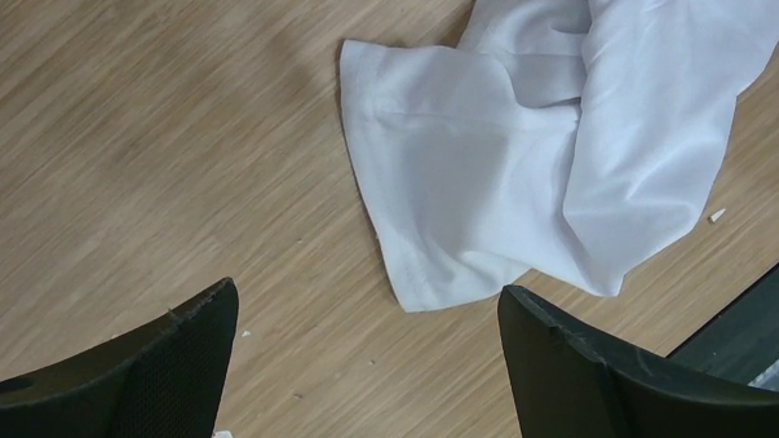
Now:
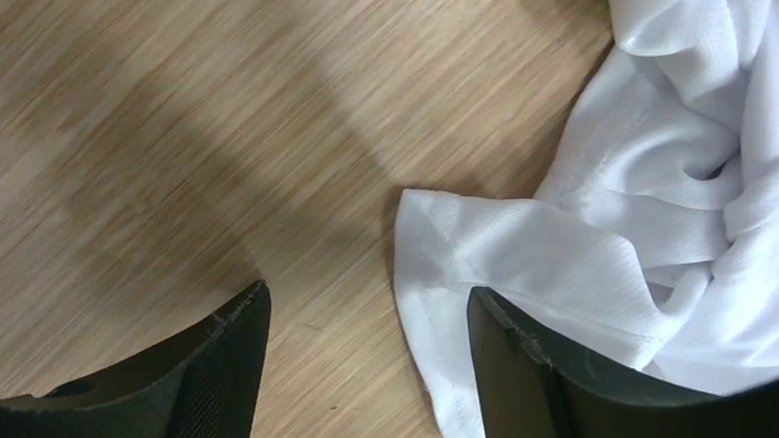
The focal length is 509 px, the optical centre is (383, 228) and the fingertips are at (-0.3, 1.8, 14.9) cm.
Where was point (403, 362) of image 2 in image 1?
[357, 209]
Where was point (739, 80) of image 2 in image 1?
out of view
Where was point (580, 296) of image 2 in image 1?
[467, 105]
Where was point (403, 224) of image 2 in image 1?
[345, 64]
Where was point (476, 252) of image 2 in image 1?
[397, 86]
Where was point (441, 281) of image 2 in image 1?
[374, 113]
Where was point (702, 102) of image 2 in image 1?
out of view
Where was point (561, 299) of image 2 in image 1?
[453, 109]
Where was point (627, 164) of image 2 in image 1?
[515, 31]
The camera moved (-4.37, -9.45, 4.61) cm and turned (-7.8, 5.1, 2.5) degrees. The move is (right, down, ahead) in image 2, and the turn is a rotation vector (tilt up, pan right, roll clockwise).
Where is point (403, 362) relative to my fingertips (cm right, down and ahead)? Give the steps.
Match in image 1: (357, 209)
Lens distortion: small
Corrected for the turn = (357, 209) rotated by (7.8, -5.1, -2.5) degrees = (308, 141)
Shift in y = 141 - 362 = -221 px
Pixels from centre = 141 - 228 = -87 px
Depth = (focal length * move down - pixels from centre * move ahead) / shift = (509 * (-9.45) - (-87) * 4.61) / (-221) = (-4810.05 - (-401.07)) / (-221) = -4408.98 / (-221) = 20.0 cm
Right of the camera = (x - centre x) * depth / focal length = (403 - 383) * 20.0 / 509 = 0.8 cm
Down from the camera = (y - centre y) * depth / focal length = (362 - 228) * 20.0 / 509 = 5.3 cm
From the fingertips = (right, down, depth) - fingertips = (0.8, 5.3, 20.0) - (-0.3, 1.8, 14.9) = (1.1, 3.5, 5.1) cm
Would closing now pinch that exact spot? no
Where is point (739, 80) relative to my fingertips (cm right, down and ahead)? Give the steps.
Match in image 1: out of view, so can't triangulate
Depth ≈ 13.6 cm
Right of the camera ≈ 9.7 cm
Down from the camera ≈ -4.0 cm
From the fingertips = (right, down, depth) - fingertips = (9.7, -4.0, 13.6) - (-0.3, 1.8, 14.9) = (10.0, -5.8, -1.3) cm
Would closing now pinch that exact spot? no
